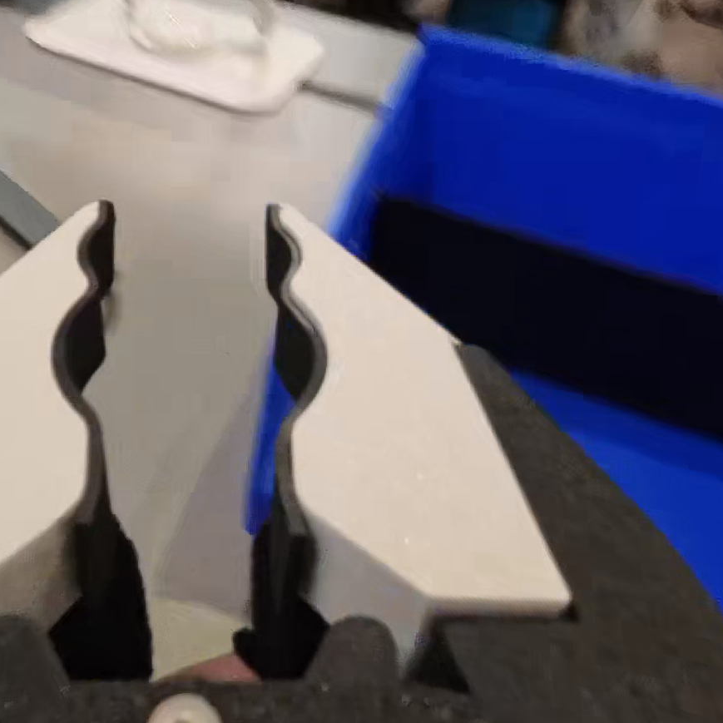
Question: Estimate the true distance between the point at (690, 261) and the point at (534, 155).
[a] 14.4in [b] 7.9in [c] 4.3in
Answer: [c] 4.3in

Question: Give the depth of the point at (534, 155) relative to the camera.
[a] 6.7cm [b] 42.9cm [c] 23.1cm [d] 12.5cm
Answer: [b] 42.9cm

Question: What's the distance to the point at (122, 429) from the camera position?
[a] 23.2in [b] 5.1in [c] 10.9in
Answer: [c] 10.9in

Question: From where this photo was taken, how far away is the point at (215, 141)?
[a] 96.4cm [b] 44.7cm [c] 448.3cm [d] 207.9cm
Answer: [b] 44.7cm

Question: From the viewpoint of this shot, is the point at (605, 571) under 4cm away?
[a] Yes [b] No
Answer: [b] No

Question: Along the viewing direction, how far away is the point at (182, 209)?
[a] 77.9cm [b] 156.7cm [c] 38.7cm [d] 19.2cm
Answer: [c] 38.7cm

